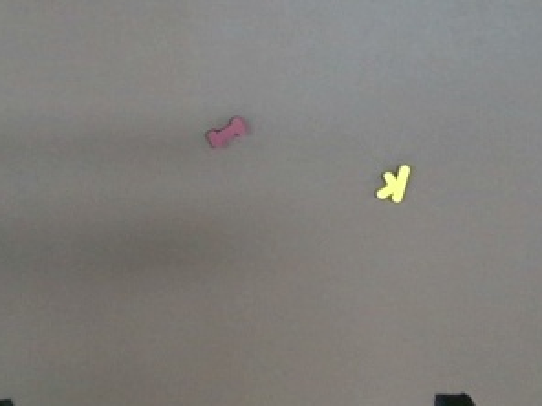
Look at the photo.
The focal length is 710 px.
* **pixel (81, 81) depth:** 60.5 cm
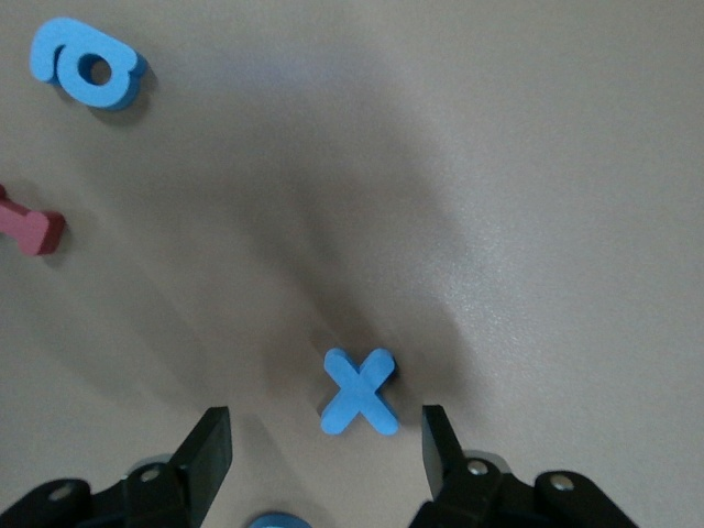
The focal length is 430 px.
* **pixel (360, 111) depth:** 14.7 cm
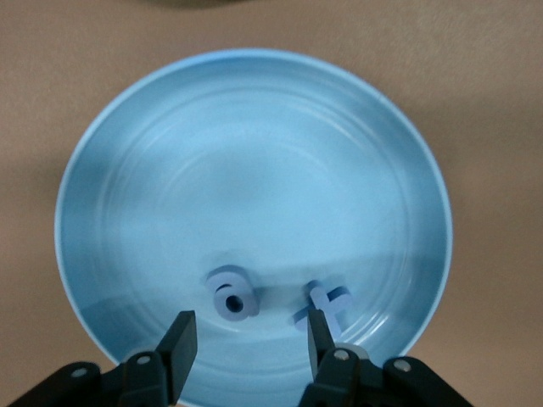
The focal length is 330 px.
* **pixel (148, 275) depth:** 18.6 cm
